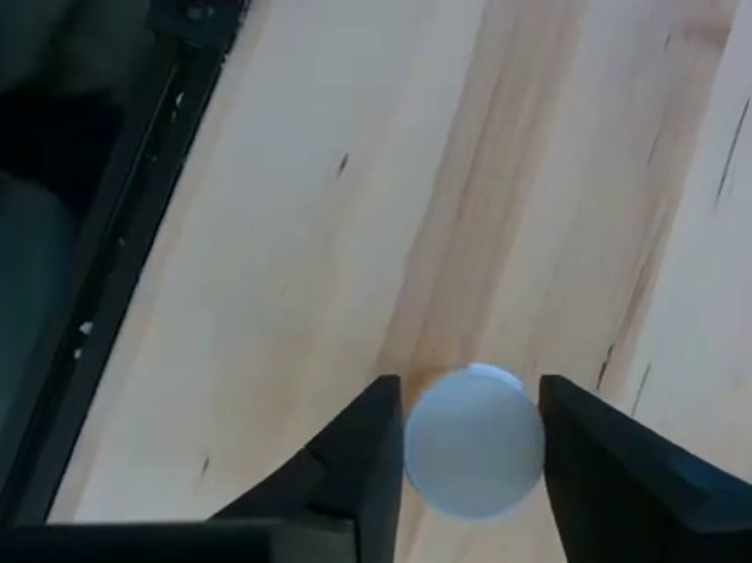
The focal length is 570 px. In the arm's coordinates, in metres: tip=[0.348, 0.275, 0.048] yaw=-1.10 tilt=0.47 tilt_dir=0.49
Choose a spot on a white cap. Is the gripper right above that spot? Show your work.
White cap: at (475, 426)
Where the gripper would land: (486, 410)
Offset right in the image ~ -0.004 m
Offset up in the image ~ -0.003 m
Image right, in the arm's axes = (cos(yaw), sin(yaw)) = (cos(-1.10), sin(-1.10)) = (0.454, -0.891)
Image up, in the arm's axes = (-sin(yaw), cos(yaw)) = (0.891, 0.454)
Move = offset right * image right + offset up * image up = -0.004 * (0.454, -0.891) + (-0.003) * (0.891, 0.454) = (-0.004, 0.002) m
Goal = tip + move = (0.348, 0.275) + (-0.004, 0.002) = (0.344, 0.277) m
Length of the move = sqrt((-0.004)**2 + 0.002**2) = 0.004 m
Lined up (within 0.02 m)? 0.004 < 0.02, so yes
